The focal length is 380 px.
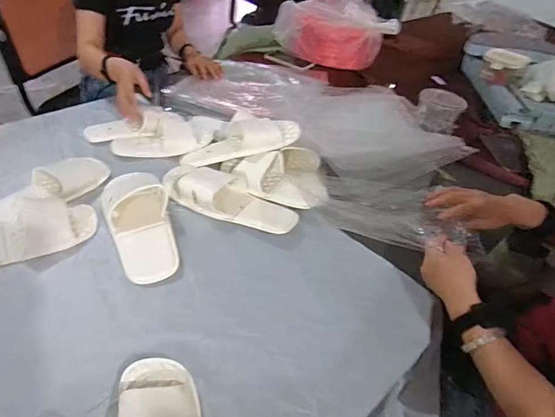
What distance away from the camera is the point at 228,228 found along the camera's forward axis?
0.705 meters

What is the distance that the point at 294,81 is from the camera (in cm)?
119.9

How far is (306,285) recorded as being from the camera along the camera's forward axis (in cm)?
61.9

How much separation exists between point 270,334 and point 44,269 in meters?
0.380

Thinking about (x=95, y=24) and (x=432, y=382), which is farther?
(x=95, y=24)

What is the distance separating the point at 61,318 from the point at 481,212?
2.438 feet

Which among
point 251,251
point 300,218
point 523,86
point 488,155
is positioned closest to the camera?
point 251,251

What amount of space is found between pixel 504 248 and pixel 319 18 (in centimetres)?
95.5

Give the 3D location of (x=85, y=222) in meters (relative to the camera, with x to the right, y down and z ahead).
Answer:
(-0.346, 0.025, 0.639)

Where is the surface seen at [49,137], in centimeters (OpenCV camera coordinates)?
(-53.9, -16.7, 84.4)

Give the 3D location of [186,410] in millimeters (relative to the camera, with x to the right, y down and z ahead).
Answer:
(-111, 245, 428)

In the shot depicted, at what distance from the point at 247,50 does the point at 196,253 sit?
1018mm

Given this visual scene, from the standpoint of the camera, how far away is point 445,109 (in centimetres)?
109.6

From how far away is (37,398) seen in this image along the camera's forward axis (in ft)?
1.413

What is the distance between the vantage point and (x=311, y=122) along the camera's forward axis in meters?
0.993

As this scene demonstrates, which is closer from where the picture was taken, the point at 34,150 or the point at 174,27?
the point at 34,150

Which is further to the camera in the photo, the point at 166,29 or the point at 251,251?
the point at 166,29

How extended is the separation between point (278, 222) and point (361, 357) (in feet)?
0.955

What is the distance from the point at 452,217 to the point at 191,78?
87.7 centimetres

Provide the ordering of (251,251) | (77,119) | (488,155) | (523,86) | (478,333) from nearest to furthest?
1. (478,333)
2. (251,251)
3. (77,119)
4. (488,155)
5. (523,86)

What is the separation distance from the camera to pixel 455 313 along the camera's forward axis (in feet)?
1.939

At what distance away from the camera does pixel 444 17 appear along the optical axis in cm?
193.5

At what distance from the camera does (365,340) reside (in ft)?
1.831
